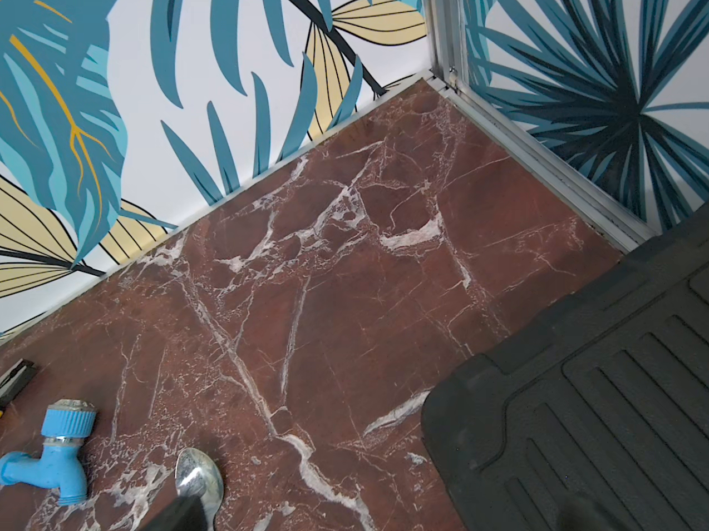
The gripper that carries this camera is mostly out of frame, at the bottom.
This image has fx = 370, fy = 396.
### Is the blue plastic tap seen at (x=50, y=472) within a radius of 20 cm around the gripper fingertips? Yes or no?
no

